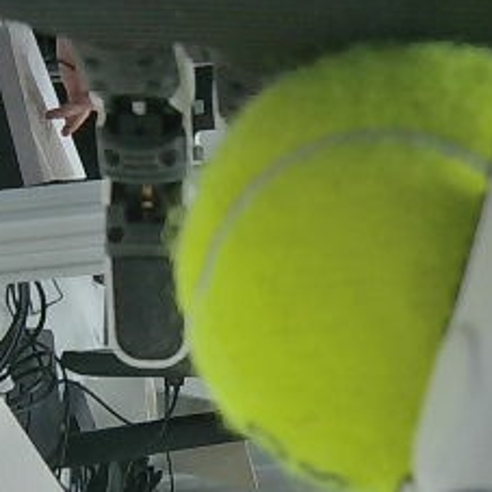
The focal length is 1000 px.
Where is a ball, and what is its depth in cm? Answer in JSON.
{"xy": [332, 215], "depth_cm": 11.2}
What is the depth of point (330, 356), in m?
0.118
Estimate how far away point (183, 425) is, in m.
1.257
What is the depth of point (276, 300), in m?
0.117
